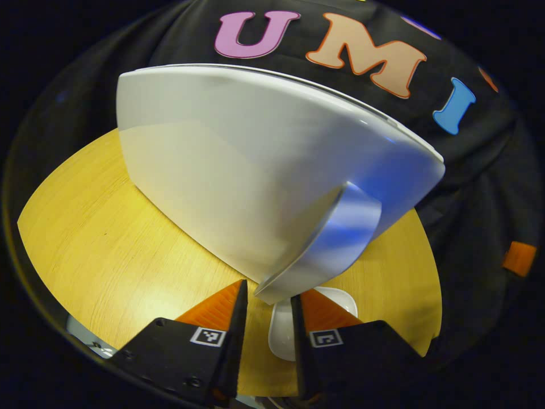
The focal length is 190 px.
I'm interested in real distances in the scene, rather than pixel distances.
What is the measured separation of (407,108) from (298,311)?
0.668 meters

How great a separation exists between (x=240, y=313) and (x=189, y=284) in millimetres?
149

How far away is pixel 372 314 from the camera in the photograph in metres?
0.225

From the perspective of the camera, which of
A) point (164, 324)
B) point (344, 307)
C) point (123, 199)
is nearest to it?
point (164, 324)

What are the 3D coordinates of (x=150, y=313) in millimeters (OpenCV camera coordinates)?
(-157, 156, 150)

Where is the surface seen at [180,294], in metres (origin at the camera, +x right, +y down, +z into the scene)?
(-0.119, 0.131, 0.185)

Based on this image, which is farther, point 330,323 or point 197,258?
point 197,258

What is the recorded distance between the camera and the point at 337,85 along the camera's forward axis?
41.7 cm

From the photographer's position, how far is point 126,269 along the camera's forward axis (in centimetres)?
18.0

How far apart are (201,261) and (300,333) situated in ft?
0.643

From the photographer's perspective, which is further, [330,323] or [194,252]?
[194,252]

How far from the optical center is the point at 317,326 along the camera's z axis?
73 millimetres

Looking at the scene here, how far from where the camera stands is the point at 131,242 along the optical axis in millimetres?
212

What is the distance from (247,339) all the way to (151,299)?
13.9 centimetres

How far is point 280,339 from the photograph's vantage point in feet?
0.578

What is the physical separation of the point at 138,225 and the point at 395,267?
514 mm

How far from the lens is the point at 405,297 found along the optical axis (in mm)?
257

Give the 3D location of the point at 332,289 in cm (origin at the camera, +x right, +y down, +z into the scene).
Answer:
(9.4, 15.0, 24.4)

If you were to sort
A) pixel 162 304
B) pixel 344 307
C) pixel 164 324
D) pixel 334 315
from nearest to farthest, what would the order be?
pixel 164 324 → pixel 334 315 → pixel 162 304 → pixel 344 307

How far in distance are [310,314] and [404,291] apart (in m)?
0.347

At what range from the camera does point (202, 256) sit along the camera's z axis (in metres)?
0.234

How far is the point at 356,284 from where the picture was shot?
0.268 metres

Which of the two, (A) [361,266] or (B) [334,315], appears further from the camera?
(A) [361,266]
